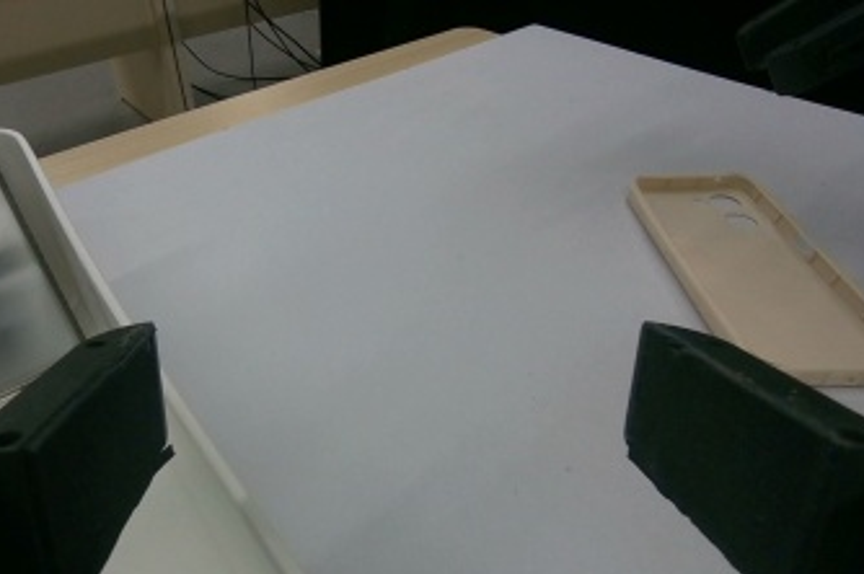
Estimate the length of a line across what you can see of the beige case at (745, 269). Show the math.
Real size ≈ 17.2 cm
Opposite edges: (652, 176), (862, 386)
Size in pixels = sqrt((862 - 652)^2 + (386 - 176)^2) = 297 px
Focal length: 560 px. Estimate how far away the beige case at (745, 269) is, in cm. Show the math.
Depth = focal length * real size / size in pixels = 560 * 17.2 / 297 = 32.4 cm
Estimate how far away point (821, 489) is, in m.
0.06
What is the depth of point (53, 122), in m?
1.99
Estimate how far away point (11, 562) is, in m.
0.06
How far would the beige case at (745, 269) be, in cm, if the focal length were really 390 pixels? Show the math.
Depth = focal length * real size / size in pixels = 390 * 17.2 / 297 = 22.6 cm
